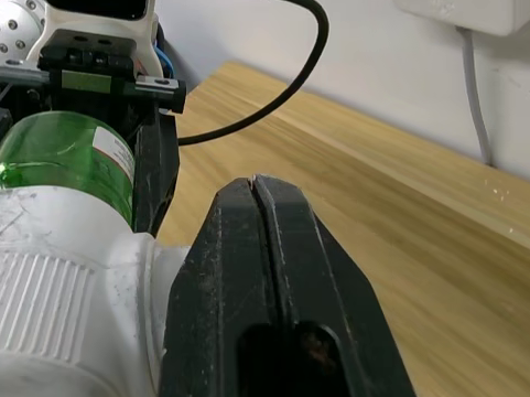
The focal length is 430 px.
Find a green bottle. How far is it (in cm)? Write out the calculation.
Position in the image: (65, 149)
Edge pixels: (0, 146), (133, 174)
Size in pixels = √((133 - 0)² + (174 - 146)²) = 136 px
Real size ≈ 4.2 cm
Distance from the camera = focal length × real size / size in pixels = 430 × 4.2 / 136 = 13.3 cm
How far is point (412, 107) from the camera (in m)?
0.420
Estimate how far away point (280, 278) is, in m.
0.063
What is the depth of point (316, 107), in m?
0.523
